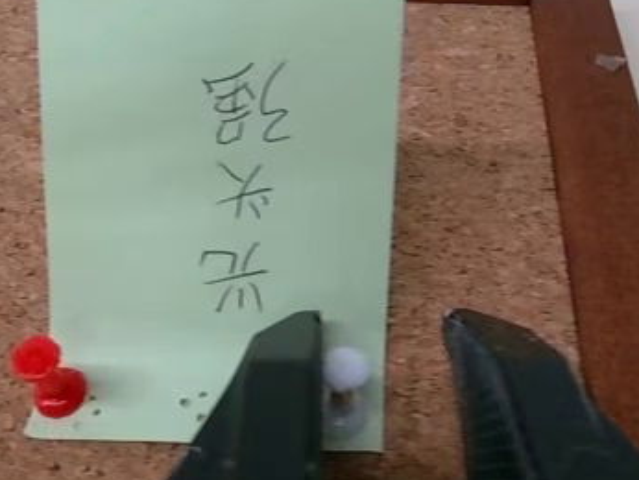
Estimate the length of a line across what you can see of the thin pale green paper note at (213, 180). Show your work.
True size ≈ 4.9 cm
Endpoints: (45, 177), (392, 184)
Size in the image = √((392 - 45)² + (184 - 177)²) = 347 px
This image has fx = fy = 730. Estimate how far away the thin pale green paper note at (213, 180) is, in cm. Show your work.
Distance from the camera = focal length × true size / size in the image = 730 × 4.9 / 347 = 10.3 cm
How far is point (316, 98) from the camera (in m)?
0.098
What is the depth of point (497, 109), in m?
0.145
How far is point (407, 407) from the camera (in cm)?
10.3
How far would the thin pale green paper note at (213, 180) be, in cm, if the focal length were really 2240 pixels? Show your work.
Distance from the camera = focal length × true size / size in the image = 2240 × 4.9 / 347 = 31.6 cm
